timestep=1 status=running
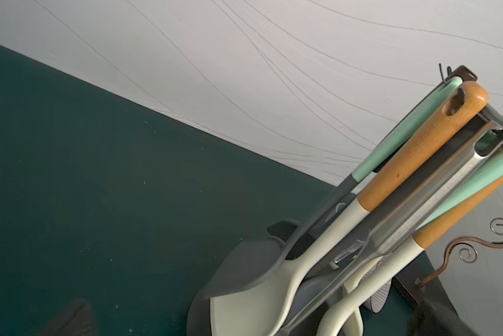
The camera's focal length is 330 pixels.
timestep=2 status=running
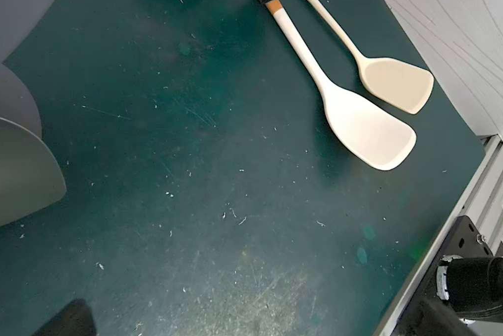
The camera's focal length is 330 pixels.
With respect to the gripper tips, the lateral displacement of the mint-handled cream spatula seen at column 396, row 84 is 19 centimetres to the right.
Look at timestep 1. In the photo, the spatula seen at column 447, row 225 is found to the right of the gripper.
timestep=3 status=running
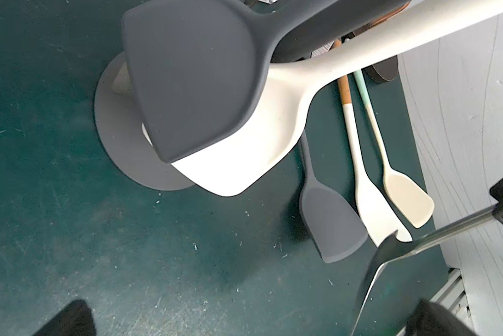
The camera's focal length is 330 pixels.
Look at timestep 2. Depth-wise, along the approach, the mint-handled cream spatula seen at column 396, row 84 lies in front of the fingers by 35 centimetres.
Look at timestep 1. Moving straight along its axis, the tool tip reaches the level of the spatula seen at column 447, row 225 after 15 centimetres.
